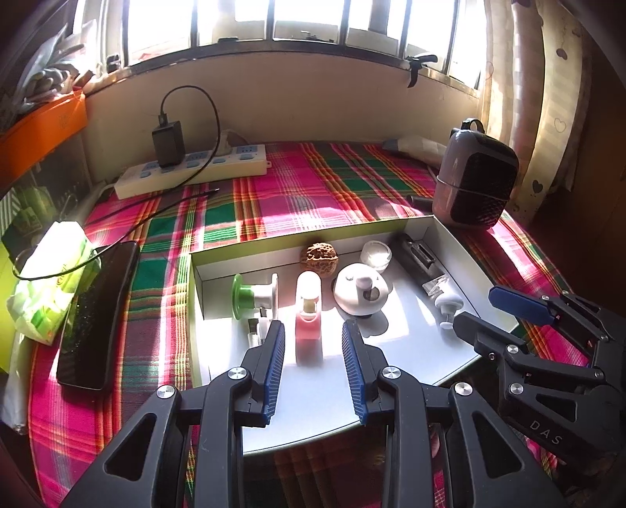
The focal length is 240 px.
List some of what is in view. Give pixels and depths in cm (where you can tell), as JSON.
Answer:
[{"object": "small fan heater", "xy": [475, 176], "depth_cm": 22.0}, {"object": "walnut", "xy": [318, 255], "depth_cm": 19.1}, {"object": "tissue pack", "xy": [52, 251]}, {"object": "glass jar", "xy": [376, 254]}, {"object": "power strip", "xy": [192, 168], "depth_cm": 29.7}, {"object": "dark clear-ended bottle", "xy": [421, 260]}]

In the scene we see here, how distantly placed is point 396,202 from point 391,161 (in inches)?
6.57

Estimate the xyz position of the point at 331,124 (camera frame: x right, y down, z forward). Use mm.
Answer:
(38, -292, 434)

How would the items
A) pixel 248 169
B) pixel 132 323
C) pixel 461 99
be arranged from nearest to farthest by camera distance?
pixel 132 323, pixel 248 169, pixel 461 99

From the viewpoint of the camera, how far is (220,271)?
0.191 meters

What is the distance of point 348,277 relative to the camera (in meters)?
0.187

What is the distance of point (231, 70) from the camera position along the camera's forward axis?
0.305 metres

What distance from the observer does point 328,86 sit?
0.372 meters

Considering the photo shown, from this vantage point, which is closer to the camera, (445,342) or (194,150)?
(445,342)

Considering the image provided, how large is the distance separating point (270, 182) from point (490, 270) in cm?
31.2

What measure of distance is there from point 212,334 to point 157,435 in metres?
0.121

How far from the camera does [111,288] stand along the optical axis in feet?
0.541

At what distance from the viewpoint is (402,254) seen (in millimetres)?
215

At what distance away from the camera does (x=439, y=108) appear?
43.5 centimetres

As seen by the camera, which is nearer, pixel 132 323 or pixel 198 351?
pixel 198 351

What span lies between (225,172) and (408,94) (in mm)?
427

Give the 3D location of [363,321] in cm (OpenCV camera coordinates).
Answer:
(3.9, 4.3, 18.1)

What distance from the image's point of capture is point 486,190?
230 mm
